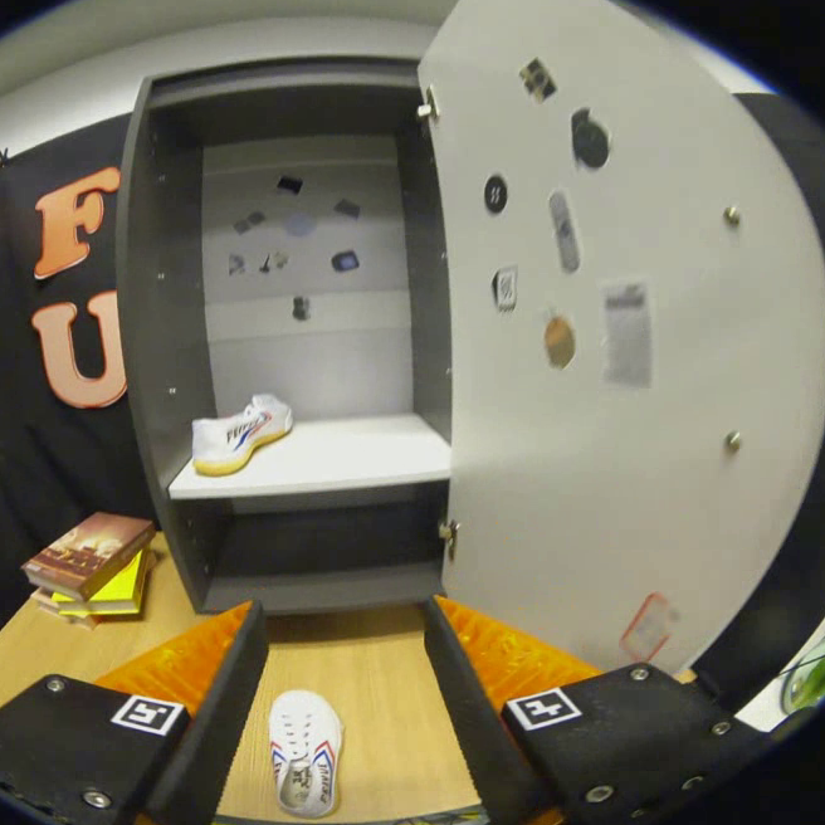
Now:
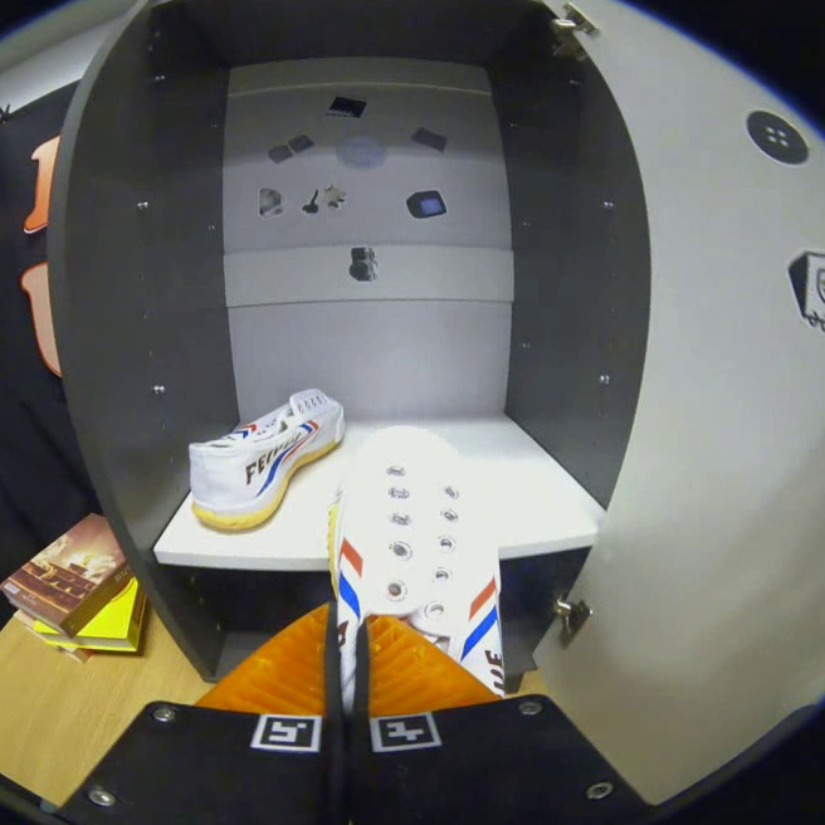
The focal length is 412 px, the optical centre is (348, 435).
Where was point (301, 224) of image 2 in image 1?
[258, 281]
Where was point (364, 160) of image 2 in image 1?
[301, 230]
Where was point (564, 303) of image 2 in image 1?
[431, 326]
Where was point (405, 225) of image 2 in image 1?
[330, 278]
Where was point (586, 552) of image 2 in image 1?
[448, 483]
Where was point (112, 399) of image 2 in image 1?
[149, 394]
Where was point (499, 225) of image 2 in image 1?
[399, 272]
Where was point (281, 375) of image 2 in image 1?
[246, 389]
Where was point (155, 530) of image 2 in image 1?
[170, 478]
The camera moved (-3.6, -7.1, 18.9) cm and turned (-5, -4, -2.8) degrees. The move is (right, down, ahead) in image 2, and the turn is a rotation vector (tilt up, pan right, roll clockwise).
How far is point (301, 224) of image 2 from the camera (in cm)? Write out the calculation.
Match in image 1: (258, 281)
Lens distortion: too large to triangulate
Depth by eye: about 40.1 cm
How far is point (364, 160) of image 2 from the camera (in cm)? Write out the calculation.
Match in image 1: (301, 230)
Lens distortion: too large to triangulate
Depth by eye: about 37.0 cm
